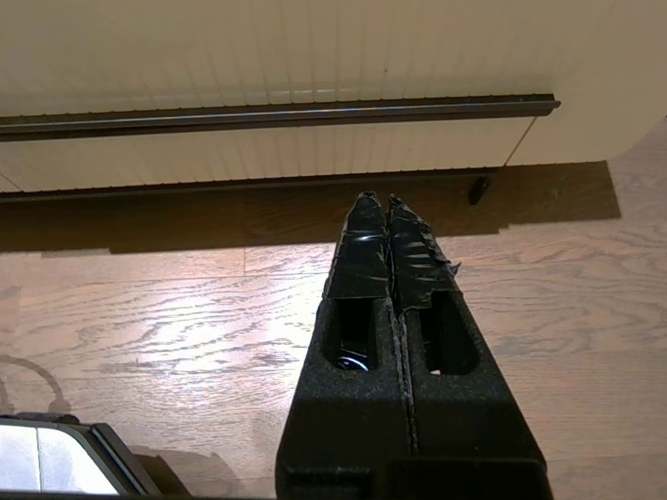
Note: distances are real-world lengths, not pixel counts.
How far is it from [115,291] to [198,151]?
0.27m

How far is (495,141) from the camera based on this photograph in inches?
22.23

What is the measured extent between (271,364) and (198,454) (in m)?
0.14

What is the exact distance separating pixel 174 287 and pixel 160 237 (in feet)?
0.26

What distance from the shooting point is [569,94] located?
0.47 meters

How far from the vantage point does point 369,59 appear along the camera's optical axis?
41.2cm

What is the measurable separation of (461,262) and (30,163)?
54.6cm

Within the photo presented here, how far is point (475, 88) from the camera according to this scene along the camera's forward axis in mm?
458

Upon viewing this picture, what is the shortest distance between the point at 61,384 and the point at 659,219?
2.844 feet

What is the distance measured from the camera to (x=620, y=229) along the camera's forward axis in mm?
722

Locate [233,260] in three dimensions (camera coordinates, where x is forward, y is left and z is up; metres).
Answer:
(0.708, 0.139, -0.015)

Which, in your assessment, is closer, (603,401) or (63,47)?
(63,47)

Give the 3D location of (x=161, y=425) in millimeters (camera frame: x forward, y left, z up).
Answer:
(642, 218, -223)

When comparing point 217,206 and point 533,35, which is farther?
point 217,206

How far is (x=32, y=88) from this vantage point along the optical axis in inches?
16.57

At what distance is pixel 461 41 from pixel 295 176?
336mm

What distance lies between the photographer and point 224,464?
0.62m

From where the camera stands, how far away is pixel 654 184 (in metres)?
0.74

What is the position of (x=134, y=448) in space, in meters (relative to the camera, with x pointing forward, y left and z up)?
(0.634, 0.250, -0.250)

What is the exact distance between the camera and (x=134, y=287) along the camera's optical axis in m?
0.70

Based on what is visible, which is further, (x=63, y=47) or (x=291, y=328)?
(x=291, y=328)
